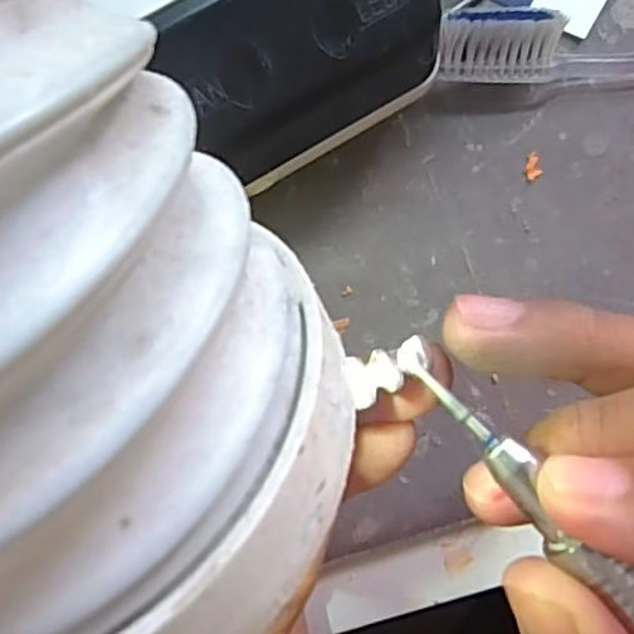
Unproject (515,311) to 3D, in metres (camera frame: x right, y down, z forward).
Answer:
(0.034, -0.001, 0.121)

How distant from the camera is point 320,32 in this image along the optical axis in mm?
149

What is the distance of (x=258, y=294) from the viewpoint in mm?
74

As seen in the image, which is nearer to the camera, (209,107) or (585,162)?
(209,107)

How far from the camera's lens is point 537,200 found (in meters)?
0.199

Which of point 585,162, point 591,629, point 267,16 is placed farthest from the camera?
point 585,162

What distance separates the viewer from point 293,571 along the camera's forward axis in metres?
0.074

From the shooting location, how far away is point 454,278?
198 mm

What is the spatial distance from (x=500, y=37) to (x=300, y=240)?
7.8 centimetres

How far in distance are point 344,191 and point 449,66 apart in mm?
45

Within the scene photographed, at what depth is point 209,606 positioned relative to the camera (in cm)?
6.6

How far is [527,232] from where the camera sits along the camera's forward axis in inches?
7.81

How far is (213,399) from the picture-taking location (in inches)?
2.56

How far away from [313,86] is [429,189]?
59 mm

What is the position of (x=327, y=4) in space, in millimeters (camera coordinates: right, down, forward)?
(2, -66, 146)

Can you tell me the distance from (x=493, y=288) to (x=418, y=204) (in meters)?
0.032

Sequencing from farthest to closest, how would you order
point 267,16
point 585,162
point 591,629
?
1. point 585,162
2. point 267,16
3. point 591,629

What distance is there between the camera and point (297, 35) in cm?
14.8

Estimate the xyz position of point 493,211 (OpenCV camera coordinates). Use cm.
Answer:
(5.0, -3.0, 20.0)

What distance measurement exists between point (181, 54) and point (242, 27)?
0.014m

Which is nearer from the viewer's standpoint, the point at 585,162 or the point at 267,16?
the point at 267,16
